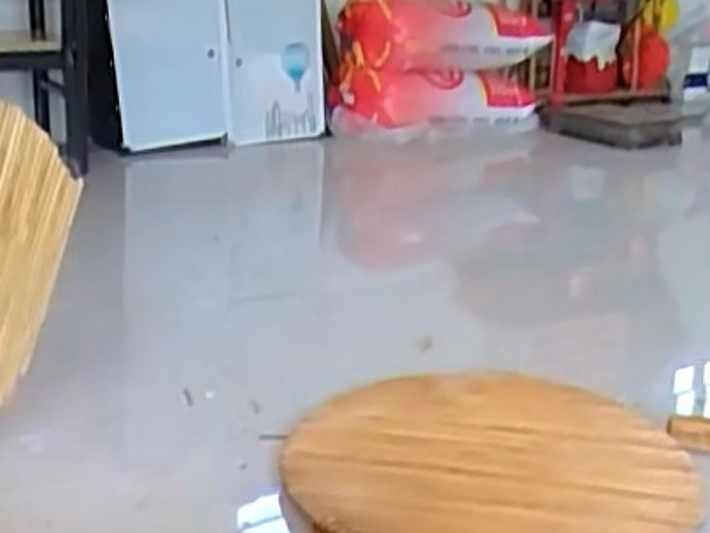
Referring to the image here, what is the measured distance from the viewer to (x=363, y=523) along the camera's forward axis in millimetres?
1312

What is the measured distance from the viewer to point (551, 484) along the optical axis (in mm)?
1423

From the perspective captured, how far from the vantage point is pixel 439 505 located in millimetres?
1364

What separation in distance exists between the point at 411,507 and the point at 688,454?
17.96 inches

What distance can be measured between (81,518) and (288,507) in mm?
286

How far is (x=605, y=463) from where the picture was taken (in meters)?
1.48

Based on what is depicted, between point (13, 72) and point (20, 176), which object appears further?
point (13, 72)

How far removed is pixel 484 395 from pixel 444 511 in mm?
381

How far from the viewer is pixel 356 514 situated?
4.358 feet

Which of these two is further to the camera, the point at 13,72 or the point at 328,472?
the point at 13,72

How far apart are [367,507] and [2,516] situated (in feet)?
1.64

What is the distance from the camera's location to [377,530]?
1.30 meters

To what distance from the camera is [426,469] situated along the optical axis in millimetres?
1458

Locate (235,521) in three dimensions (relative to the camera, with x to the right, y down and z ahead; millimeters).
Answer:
(-156, 335, 1361)

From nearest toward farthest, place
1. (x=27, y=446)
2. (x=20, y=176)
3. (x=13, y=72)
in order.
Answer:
1. (x=20, y=176)
2. (x=27, y=446)
3. (x=13, y=72)

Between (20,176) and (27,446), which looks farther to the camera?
(27,446)

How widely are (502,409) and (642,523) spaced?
0.36 metres

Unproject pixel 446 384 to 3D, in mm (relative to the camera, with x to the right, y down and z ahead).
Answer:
(154, 199, 1732)

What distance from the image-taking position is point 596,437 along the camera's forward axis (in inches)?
61.48

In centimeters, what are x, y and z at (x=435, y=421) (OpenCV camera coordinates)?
(12.6, 24.1, 159.5)

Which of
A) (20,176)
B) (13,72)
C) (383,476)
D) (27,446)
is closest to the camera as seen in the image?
(20,176)

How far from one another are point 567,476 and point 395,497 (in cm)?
25.1

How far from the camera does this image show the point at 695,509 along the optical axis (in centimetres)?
139.4
